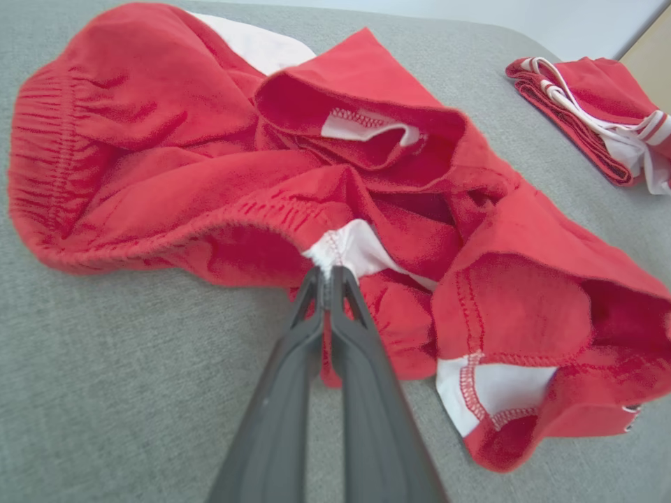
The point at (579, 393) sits 12.1cm from the camera.
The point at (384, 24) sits 33.7cm from the camera.
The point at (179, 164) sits 13.1cm from the camera.
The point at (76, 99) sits 11.2cm from the camera.
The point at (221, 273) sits 12.4cm from the camera.
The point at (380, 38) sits 30.3cm from the camera.
